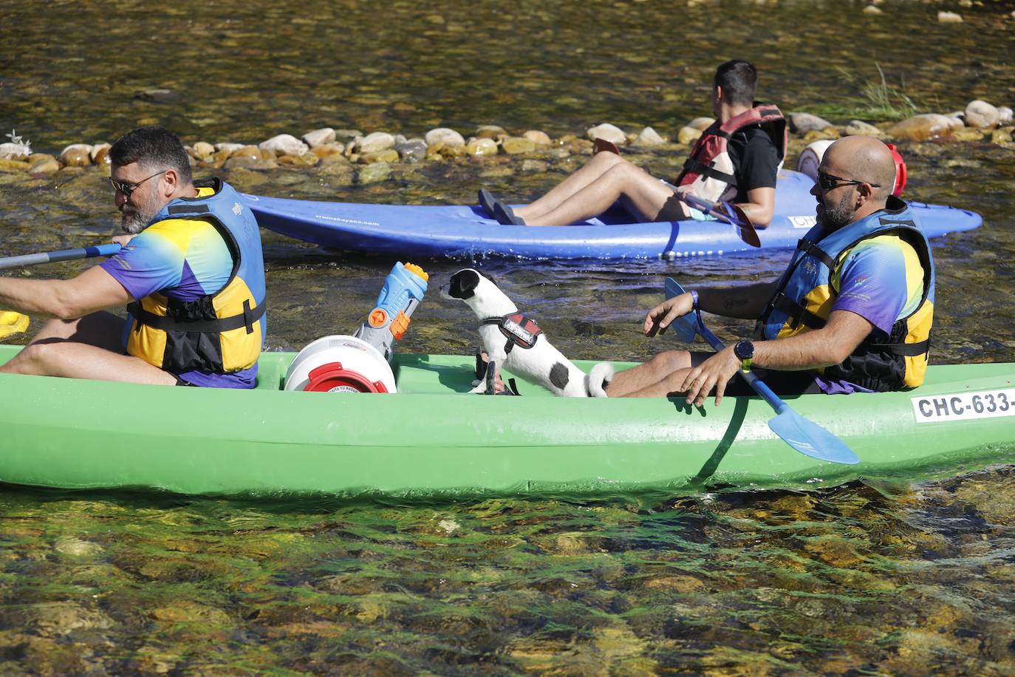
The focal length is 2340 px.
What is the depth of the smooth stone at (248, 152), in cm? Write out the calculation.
Endpoints: (230, 154), (262, 156)
Real span ~ 23.3 cm
Span in the image = sqrt((262 - 230)**2 + (156 - 154)**2) = 32 px
Depth = focal length * real span / span in the image = 2340 * 23.3 / 32 = 1703.8 cm
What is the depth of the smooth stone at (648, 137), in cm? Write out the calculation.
Endpoints: (633, 141), (666, 141)
Real span ~ 26.3 cm
Span in the image = 666 - 633 = 33 px
Depth = focal length * real span / span in the image = 2340 * 26.3 / 33 = 1864.9 cm
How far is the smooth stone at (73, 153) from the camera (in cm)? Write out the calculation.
Endpoints: (59, 155), (90, 155)
Real span ~ 22.1 cm
Span in the image = 90 - 59 = 31 px
Depth = focal length * real span / span in the image = 2340 * 22.1 / 31 = 1668.2 cm
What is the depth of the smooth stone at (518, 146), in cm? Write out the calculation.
Endpoints: (501, 146), (535, 146)
Real span ~ 26.5 cm
Span in the image = 535 - 501 = 34 px
Depth = focal length * real span / span in the image = 2340 * 26.5 / 34 = 1823.8 cm
